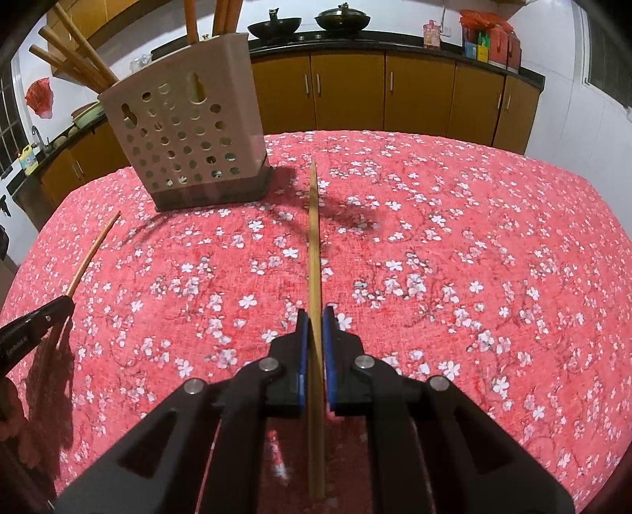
Depth reading at the red floral tabletop located at x=474, y=236 in centimeters?
16.4cm
What's the depth of the slim pale wooden chopstick located at x=315, y=236 in this frame in centimeters?
16.9cm
Tell me how much more distant the spot at pixel x=335, y=184 is than the spot at pixel x=194, y=450. In centimeters, please.
17.3cm
What's the depth of the beige perforated plastic utensil holder located at x=189, y=145 in this frame in centimeters?
16.4cm
Seen from the camera, which is farther off, the spot at pixel x=415, y=86 or the spot at pixel x=145, y=216?
the spot at pixel x=415, y=86
